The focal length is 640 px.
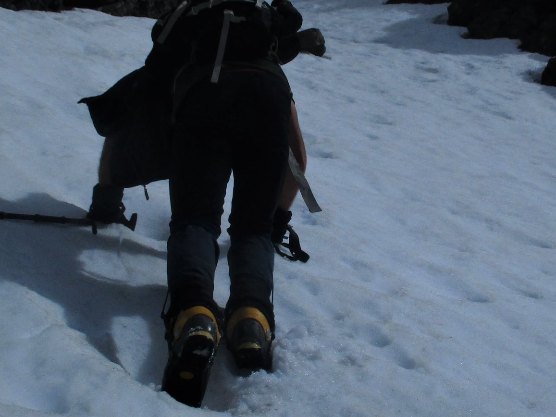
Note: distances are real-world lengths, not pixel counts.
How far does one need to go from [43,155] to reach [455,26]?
15.2 meters

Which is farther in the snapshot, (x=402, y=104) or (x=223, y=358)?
(x=402, y=104)

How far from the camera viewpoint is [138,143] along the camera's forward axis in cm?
317

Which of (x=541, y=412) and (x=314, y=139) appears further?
(x=314, y=139)

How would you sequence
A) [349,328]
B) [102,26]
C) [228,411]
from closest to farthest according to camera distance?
[228,411]
[349,328]
[102,26]

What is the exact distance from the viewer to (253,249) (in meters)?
2.68

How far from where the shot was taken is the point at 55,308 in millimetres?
2649

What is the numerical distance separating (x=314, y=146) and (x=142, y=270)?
4.00 metres

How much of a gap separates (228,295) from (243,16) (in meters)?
1.29

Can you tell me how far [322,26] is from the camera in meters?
18.4

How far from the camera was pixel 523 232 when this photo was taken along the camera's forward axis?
17.3ft

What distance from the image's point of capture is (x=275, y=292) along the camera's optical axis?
131 inches

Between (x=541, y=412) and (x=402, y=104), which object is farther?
(x=402, y=104)

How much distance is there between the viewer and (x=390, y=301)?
3470 millimetres

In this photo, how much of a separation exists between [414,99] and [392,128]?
2.08 meters

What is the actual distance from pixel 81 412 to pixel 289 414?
27.9 inches

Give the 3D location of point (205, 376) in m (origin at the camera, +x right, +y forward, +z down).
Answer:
(-0.25, 2.24, 0.57)

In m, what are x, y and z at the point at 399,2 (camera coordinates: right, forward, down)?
(4.57, 23.60, -7.75)

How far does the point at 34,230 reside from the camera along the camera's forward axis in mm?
3163

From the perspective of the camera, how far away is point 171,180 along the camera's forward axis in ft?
9.02

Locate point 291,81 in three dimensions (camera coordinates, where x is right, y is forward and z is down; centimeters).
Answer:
(22, 1028, -206)

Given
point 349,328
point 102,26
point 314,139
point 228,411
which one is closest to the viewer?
point 228,411

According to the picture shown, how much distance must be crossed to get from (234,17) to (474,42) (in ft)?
45.4
